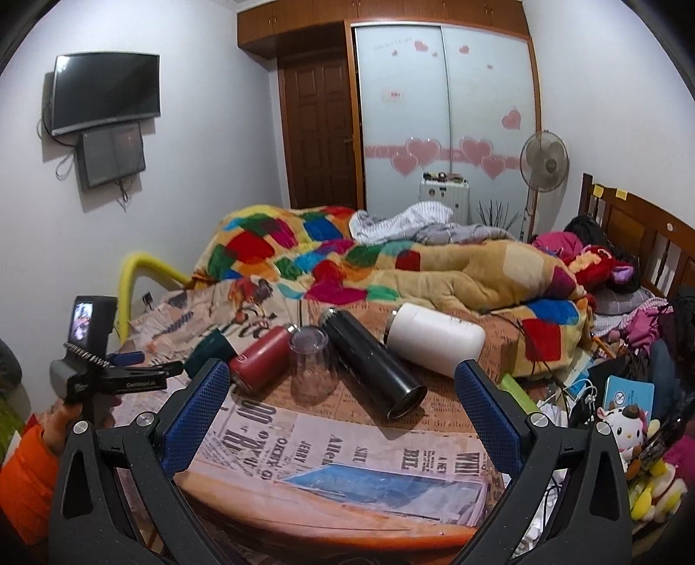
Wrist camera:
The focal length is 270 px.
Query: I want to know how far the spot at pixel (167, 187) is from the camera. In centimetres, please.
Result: 133.2
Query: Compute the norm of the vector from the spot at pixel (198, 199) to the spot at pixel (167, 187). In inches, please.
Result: 12.4
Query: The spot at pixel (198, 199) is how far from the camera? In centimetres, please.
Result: 163.9
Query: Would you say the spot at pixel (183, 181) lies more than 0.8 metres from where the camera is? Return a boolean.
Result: true
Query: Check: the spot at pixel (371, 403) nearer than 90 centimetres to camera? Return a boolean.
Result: true
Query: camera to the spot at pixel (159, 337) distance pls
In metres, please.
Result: 0.580
